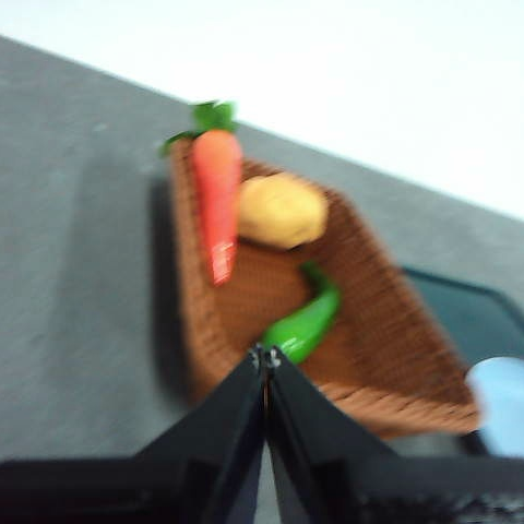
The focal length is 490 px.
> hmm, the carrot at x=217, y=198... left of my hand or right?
From what I can see, left.
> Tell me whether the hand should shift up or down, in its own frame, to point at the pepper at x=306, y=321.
Shift down.
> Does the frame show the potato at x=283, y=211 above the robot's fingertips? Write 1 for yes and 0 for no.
1.
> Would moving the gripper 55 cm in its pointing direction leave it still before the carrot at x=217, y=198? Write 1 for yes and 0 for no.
0
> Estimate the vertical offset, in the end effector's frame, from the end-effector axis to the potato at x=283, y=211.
It's 3.5 cm down in the gripper's frame.
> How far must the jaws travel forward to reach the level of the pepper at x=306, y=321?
Around 18.0 cm to go.
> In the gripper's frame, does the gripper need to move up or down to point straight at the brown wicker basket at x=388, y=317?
You'd move down.
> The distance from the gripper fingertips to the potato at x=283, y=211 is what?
Roughly 30.0 cm.
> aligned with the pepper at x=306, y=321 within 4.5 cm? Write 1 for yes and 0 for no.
0
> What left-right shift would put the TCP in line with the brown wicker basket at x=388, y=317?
From here, 9.5 cm to the right.
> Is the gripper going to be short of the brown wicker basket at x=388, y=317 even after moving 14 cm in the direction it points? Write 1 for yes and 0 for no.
1
